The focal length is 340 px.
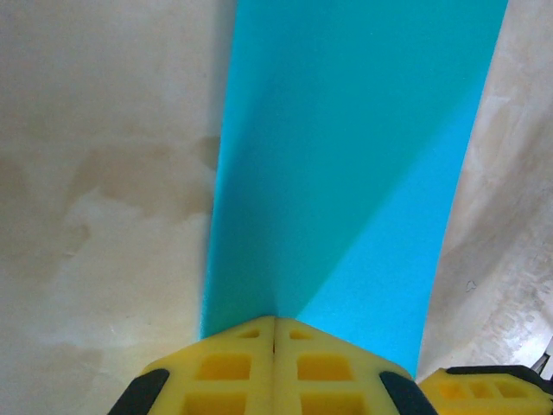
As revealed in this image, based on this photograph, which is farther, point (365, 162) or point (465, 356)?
point (465, 356)

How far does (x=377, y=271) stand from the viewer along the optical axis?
118 millimetres

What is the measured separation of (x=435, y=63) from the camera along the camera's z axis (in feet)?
0.32

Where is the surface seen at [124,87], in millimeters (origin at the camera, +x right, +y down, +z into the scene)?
(-22, -19, 52)

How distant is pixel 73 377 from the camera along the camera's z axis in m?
0.06

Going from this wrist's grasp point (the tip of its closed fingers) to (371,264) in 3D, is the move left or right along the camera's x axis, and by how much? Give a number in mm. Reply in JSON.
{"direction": "right", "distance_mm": 33}

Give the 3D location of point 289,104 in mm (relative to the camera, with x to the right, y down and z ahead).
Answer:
(4, -23, 72)

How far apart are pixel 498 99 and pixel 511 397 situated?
0.406 feet

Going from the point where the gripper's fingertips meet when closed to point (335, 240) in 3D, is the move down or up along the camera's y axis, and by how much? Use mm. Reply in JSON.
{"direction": "up", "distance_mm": 26}

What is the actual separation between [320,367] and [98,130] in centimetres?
6.2

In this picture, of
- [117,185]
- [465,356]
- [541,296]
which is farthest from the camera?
[541,296]

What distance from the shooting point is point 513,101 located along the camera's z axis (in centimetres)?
13.5

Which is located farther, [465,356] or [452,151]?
[465,356]

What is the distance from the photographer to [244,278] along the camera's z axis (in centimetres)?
8.1

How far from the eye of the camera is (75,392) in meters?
0.07

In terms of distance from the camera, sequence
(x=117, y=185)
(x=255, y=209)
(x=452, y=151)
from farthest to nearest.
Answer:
(x=452, y=151) > (x=255, y=209) > (x=117, y=185)

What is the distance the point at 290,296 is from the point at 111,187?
0.187 ft

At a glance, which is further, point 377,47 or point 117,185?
point 377,47

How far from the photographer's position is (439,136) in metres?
0.11

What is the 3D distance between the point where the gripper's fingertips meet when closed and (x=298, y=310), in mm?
10

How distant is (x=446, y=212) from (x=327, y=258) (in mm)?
64

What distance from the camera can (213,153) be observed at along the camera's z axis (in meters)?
0.07

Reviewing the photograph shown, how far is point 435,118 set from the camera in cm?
10.7

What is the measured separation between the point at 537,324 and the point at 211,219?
0.45 m

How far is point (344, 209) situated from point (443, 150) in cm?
4.8

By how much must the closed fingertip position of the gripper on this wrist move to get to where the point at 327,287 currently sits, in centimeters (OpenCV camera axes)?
(1.6, -1.1, 1.0)

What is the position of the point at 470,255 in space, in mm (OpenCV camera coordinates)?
(99, 22, 168)
